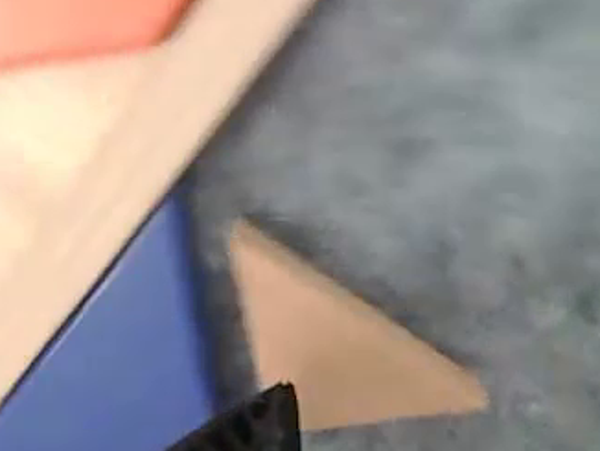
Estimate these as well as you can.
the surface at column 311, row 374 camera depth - 13.0 centimetres
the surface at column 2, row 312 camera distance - 12.6 centimetres
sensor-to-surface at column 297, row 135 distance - 12.6 centimetres
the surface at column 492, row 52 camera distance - 12.2 centimetres
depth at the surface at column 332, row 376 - 13.0 centimetres
